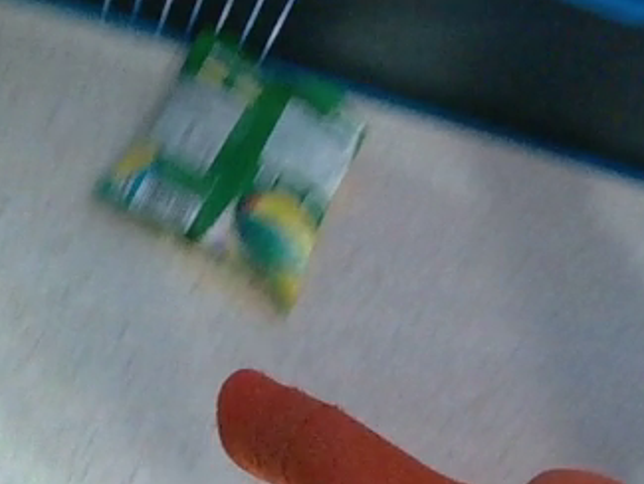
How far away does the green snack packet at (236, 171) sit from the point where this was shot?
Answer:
19.3 inches
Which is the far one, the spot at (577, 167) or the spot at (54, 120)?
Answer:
The spot at (577, 167)
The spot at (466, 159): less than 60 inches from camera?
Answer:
Yes
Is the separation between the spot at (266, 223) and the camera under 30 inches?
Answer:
Yes
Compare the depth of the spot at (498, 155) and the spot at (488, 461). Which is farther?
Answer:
The spot at (498, 155)
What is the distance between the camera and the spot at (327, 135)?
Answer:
21.0 inches
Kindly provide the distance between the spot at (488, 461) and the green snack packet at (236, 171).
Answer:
9.8 inches
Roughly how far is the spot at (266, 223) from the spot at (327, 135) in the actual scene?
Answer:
3.5 inches
